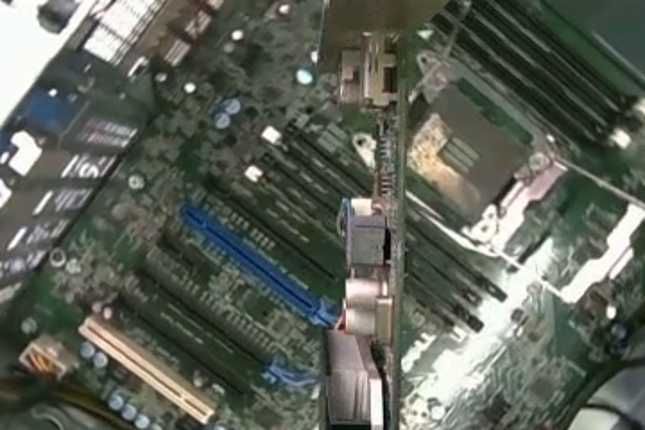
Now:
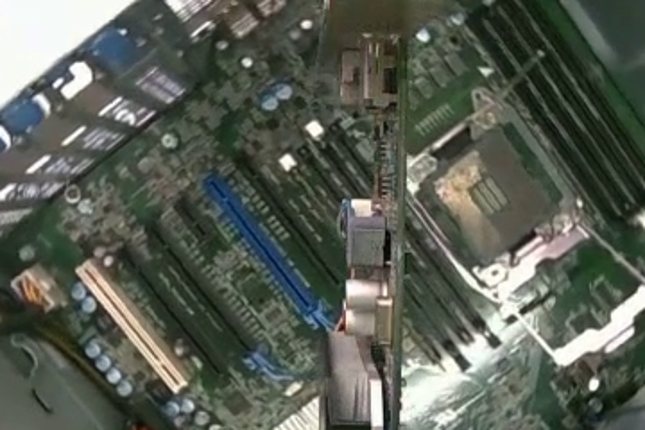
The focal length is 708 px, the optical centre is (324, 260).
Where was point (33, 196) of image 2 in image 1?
[20, 269]
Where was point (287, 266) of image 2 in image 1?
[281, 273]
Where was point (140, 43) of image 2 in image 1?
[72, 99]
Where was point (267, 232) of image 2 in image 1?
[253, 245]
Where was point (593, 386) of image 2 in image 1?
[611, 313]
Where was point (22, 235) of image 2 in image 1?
[20, 309]
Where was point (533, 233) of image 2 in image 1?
[512, 180]
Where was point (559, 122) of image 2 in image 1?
[510, 64]
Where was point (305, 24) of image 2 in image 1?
[236, 34]
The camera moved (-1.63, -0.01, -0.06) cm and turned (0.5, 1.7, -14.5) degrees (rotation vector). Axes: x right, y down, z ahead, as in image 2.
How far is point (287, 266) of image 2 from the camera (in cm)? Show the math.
Same point in image 1: (281, 273)
Lens distortion: small
With the camera's turn undone = (281, 273) rotated by (-0.5, -1.7, 14.5) degrees = (257, 265)
Shift in x = 257 − 287 = -30 px
Pixels from centre = 257 − 324 = -67 px
Depth = (focal length × move right − pixels from centre × move ahead) / shift = (708 × (-1.63) − (-67) × (-0.06)) / (-30) = (-1154.04 − 4.02) / (-30) = -1158.06 / (-30) = 38.6 cm
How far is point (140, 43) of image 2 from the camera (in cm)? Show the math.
Same point in image 1: (72, 99)
Lens distortion: small
With the camera's turn undone = (72, 99) rotated by (-0.5, -1.7, 14.5) degrees = (97, 43)
Shift in x = 97 − 140 = -43 px
Pixels from centre = 97 − 324 = -227 px
Depth = (focal length × move right − pixels from centre × move ahead) / shift = (708 × (-1.63) − (-227) × (-0.06)) / (-43) = (-1154.04 − 13.62) / (-43) = -1167.66 / (-43) = 27.2 cm
